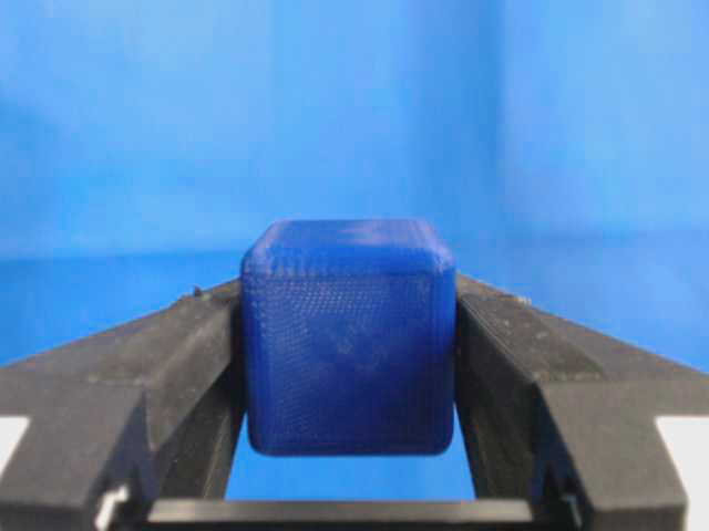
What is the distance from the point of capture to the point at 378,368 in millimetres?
129

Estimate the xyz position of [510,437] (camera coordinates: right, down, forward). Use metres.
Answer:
(0.030, 0.032, 0.126)

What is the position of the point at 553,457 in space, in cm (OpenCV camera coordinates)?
(2.7, 2.5, 8.9)

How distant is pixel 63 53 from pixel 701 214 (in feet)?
1.378

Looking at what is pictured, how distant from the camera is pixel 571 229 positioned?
0.424 metres

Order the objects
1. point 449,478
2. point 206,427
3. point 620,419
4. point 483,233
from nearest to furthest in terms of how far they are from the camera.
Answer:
point 620,419 < point 206,427 < point 449,478 < point 483,233

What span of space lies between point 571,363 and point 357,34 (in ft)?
1.343

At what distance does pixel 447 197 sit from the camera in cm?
43.1

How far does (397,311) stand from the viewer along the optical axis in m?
0.128

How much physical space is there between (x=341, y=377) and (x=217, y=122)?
1.134 ft

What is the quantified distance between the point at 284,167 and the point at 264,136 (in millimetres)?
26

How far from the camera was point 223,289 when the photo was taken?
0.477 feet

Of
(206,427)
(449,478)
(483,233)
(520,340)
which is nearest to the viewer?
(520,340)

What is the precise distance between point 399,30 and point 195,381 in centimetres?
40.8

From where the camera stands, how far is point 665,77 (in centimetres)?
46.5

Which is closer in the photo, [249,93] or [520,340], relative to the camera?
[520,340]

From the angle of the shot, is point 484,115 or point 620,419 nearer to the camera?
point 620,419

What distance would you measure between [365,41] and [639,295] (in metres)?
0.238

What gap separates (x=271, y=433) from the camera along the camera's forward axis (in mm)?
130

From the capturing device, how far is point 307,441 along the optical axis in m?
0.130

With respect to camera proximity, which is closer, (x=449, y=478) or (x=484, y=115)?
(x=449, y=478)

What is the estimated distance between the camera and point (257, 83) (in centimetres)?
45.8

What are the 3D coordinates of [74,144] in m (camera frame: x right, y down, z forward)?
(-0.167, -0.073, 0.441)
